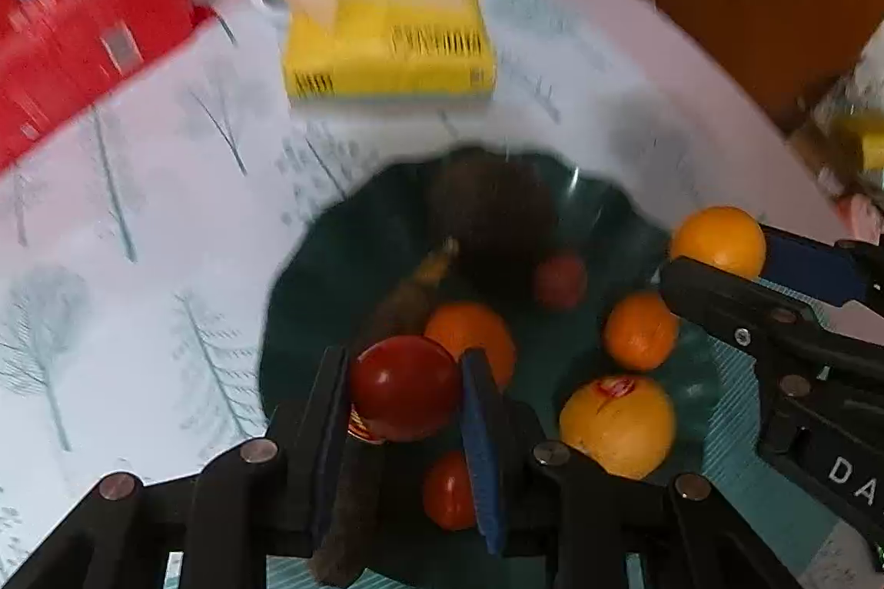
If a robot planned a grasp for the yellow tissue pack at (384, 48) assuming it was the size of the red tomato at (406, 381), would it overestimate or underestimate the object's width?
[A] underestimate
[B] overestimate
-> [A]
If each had a box made to fit it snugly and you swapped their boxes, which would not fit in its new box, the red tomato at (406, 381) or the yellow tissue pack?
[A] the red tomato
[B] the yellow tissue pack
-> [B]
If depth keying removed only the more distant of the red tomato at (406, 381) and the yellow tissue pack, would the yellow tissue pack stay in the picture?
[A] no
[B] yes
-> [A]
